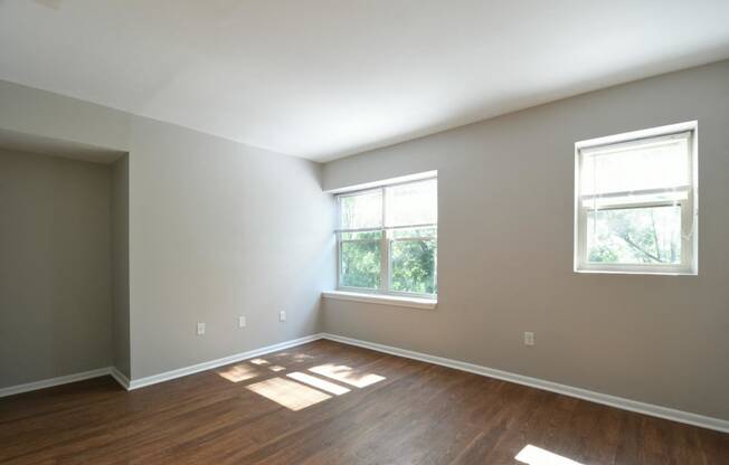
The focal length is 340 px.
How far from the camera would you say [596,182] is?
299 centimetres

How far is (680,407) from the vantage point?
8.13 feet

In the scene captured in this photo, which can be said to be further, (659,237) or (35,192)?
(35,192)

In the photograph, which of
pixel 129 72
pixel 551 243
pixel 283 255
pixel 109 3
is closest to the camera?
pixel 109 3

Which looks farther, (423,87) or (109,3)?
(423,87)

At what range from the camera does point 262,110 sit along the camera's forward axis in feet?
10.5

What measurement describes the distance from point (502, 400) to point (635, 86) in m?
2.76

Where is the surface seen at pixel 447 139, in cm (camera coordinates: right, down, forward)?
(93, -104, 378)

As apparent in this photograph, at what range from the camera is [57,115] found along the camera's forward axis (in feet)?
9.20

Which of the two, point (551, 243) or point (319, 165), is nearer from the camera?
point (551, 243)

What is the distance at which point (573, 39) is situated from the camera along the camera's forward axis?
2150 mm

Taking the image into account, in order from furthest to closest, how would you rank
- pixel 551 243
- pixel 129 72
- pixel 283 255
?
pixel 283 255
pixel 551 243
pixel 129 72

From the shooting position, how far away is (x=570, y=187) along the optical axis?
298 centimetres

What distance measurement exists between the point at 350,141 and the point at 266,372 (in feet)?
9.15

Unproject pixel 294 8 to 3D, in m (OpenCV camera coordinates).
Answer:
(-0.38, -1.23, 1.86)

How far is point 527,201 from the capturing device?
10.5ft

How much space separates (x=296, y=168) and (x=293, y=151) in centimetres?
29

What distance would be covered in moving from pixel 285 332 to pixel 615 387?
3541 millimetres

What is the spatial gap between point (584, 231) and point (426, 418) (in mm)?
2100

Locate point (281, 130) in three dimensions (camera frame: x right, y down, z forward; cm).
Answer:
(-92, -113, 373)

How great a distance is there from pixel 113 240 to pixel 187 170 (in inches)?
43.3

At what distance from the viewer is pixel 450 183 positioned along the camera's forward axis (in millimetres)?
3758

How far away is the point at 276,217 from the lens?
4.45m
